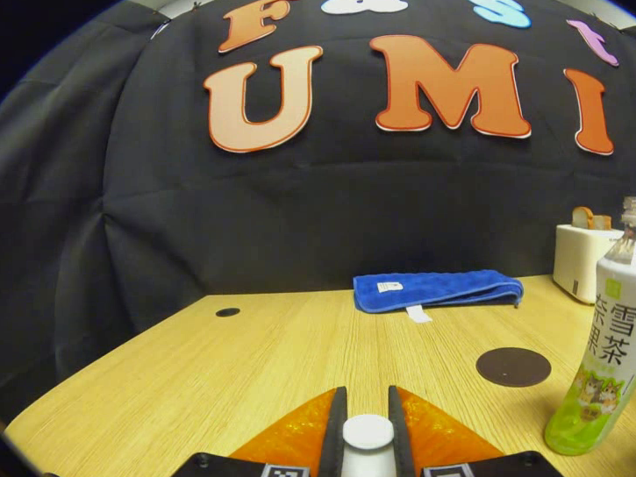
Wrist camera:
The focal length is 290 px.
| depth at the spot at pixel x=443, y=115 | 52.3 centimetres |
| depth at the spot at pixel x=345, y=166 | 61.3 centimetres |
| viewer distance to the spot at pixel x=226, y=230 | 69.8 centimetres |
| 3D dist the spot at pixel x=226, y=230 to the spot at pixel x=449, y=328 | 57.3 centimetres |
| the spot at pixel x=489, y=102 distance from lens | 47.8 centimetres |
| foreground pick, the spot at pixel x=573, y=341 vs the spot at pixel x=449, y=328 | the spot at pixel x=573, y=341 |
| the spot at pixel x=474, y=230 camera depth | 56.8 centimetres |
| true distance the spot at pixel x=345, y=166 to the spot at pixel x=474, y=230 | 33.6 centimetres |
